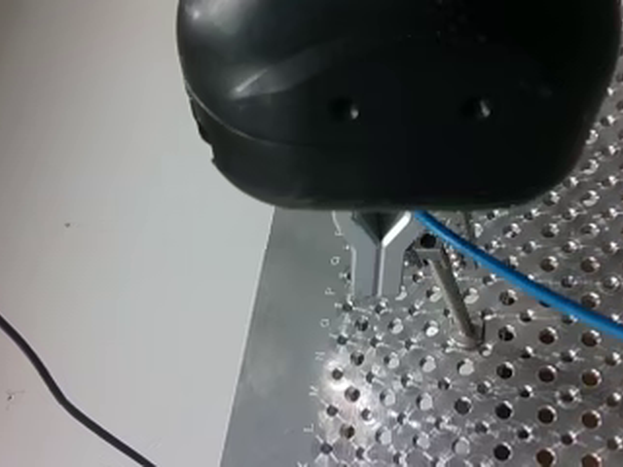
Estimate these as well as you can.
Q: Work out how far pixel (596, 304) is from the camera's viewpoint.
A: 30.3 cm
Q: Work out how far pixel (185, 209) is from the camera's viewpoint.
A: 134.7 cm
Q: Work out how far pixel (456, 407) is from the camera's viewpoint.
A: 30.9 cm
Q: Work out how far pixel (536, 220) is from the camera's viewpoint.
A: 33.3 cm
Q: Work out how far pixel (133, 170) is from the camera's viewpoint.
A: 144.9 cm
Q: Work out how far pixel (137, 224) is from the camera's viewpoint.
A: 137.4 cm
